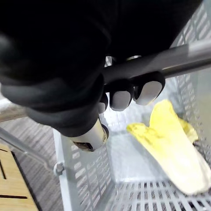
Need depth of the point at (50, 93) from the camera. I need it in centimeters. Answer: 5.2 cm
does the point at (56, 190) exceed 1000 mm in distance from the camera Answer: no
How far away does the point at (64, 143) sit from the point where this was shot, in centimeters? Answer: 20.5 cm
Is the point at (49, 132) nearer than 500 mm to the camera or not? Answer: no
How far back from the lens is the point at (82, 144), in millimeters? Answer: 100 mm
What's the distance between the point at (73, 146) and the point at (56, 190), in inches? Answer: 21.9 in
